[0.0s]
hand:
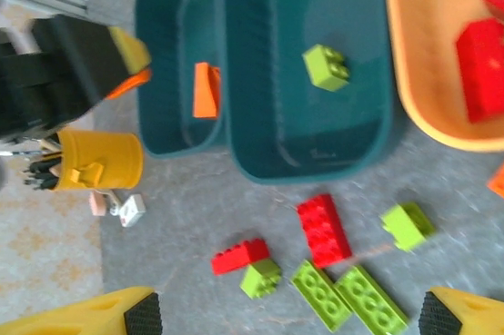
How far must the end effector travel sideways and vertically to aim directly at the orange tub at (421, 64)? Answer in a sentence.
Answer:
In the plane normal to the approach direction, the tool must move to align with the orange tub at (421, 64) by 3.7 in to the right and 1.2 in up.
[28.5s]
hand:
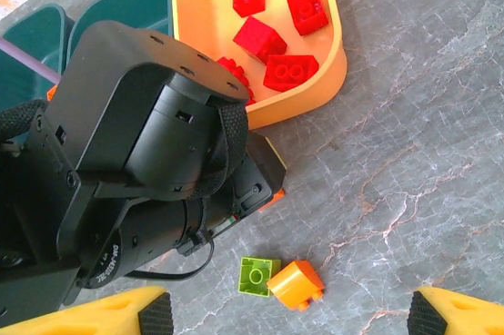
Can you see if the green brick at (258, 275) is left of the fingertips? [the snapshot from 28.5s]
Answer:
Yep.
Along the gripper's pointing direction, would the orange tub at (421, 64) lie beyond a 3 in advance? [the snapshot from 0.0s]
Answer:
Yep.
